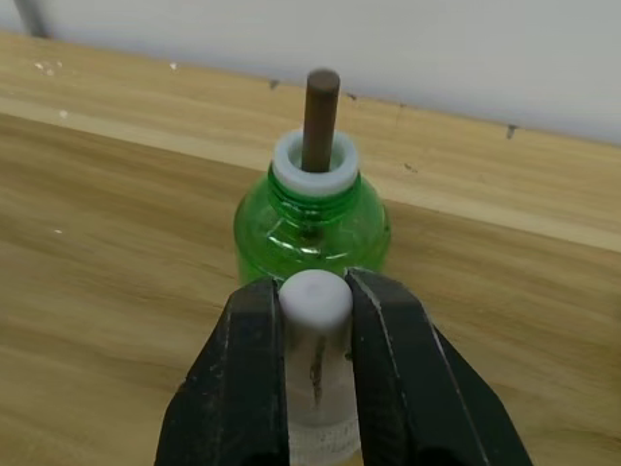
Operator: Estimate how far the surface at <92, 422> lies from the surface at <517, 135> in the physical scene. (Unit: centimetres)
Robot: Approximately 19.5 centimetres.
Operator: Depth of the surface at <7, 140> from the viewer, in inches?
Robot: About 8.6 inches.
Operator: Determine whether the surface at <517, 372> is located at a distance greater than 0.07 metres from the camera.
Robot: yep
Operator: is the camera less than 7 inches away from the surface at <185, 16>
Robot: nope
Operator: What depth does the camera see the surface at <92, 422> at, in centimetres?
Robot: I'd say 14.7 centimetres.
